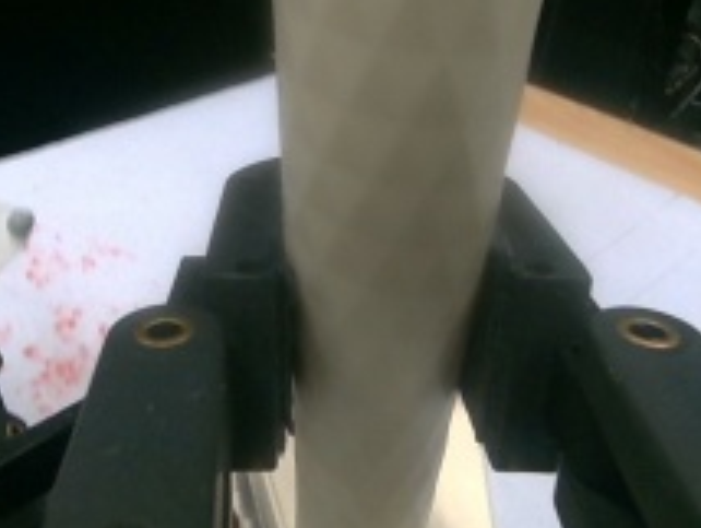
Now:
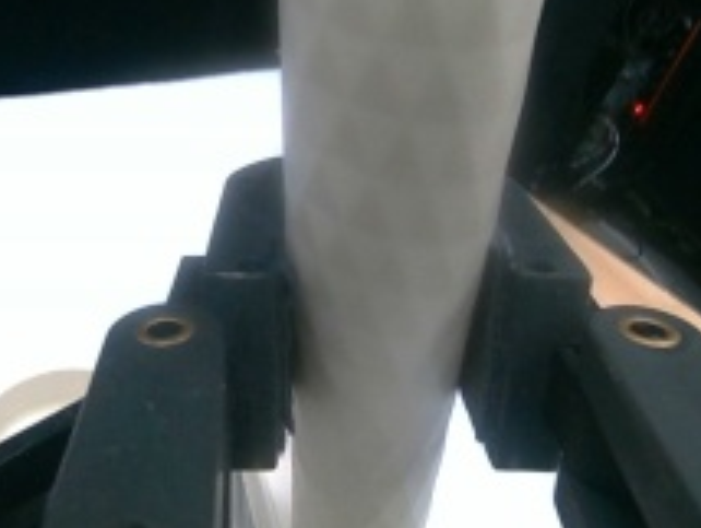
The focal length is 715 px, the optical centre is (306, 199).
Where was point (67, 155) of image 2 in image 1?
[178, 160]
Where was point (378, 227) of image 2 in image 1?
moved
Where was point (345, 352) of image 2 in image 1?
moved
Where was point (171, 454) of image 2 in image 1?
on the gripper
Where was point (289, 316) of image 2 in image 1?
on the gripper
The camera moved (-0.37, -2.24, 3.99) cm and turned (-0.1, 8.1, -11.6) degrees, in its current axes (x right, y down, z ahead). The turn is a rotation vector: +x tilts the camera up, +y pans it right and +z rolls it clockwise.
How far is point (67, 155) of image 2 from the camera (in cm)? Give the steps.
Match in image 1: (178, 160)
Lens distortion: small
Without the rotation = (178, 160) rotated by (0.1, -8.1, 11.6) degrees = (82, 121)
Shift in y = 121 - 155 = -34 px
Pixels from centre = 121 - 199 = -78 px
Depth = (focal length · move down - pixels from centre · move ahead) / shift = (715 · (-2.24) - (-78) · 3.99) / (-34) = (-1601.6 - (-311.22)) / (-34) = -1290.38 / (-34) = 38.0 cm
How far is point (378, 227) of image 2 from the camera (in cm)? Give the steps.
Match in image 1: it moved, so can't triangulate
Depth by eye ≈ 7.2 cm
